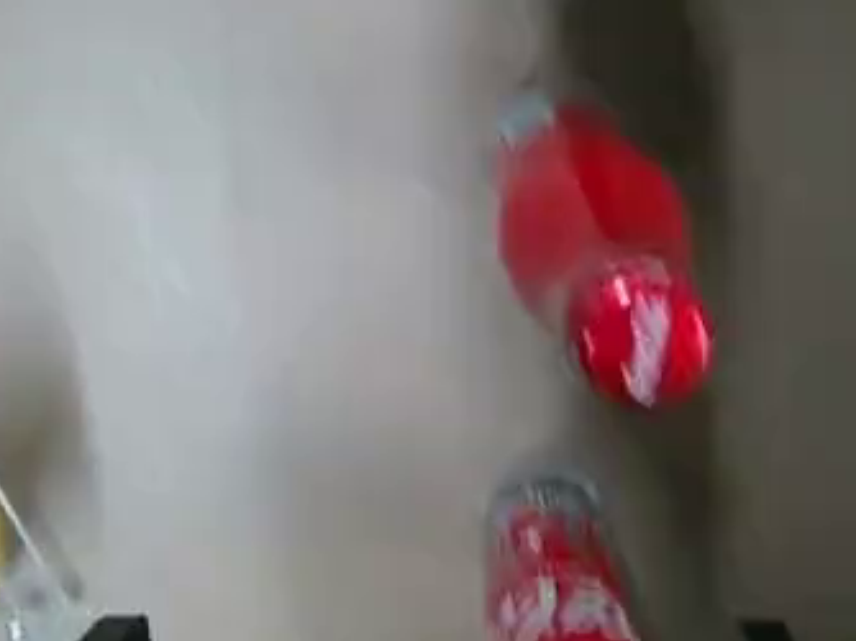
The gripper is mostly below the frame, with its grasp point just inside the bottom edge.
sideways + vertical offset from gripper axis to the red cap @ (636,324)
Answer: right 3.4 centimeters, up 4.3 centimeters
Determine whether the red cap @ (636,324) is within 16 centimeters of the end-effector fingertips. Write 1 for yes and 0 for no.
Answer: 1
